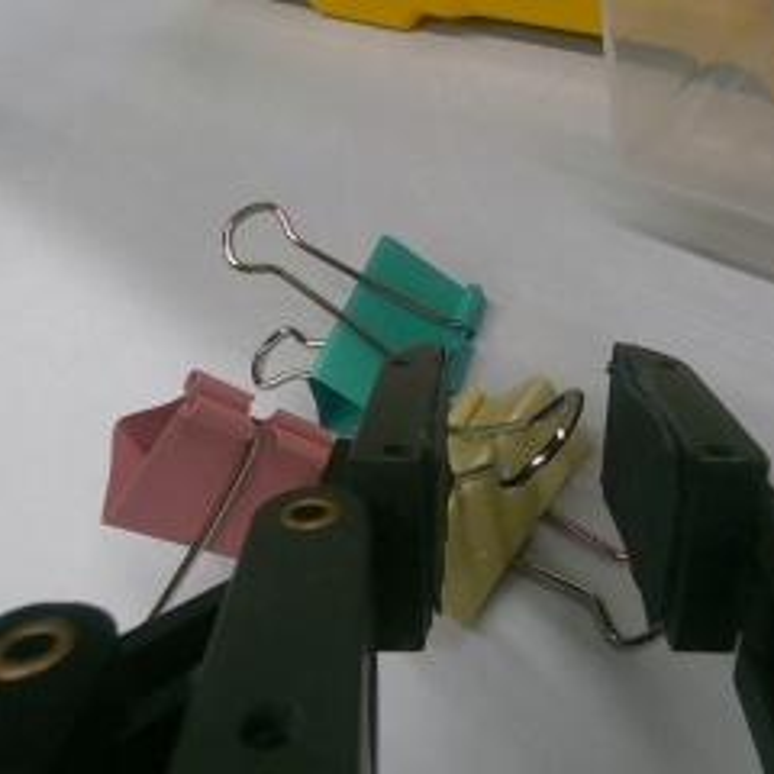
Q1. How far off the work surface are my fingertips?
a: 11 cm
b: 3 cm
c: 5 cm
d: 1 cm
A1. b

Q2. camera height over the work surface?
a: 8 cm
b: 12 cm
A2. b

